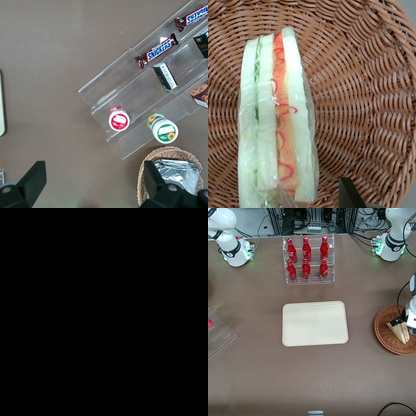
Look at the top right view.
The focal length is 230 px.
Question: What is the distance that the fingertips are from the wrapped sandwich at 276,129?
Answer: Estimated at 4.2 centimetres.

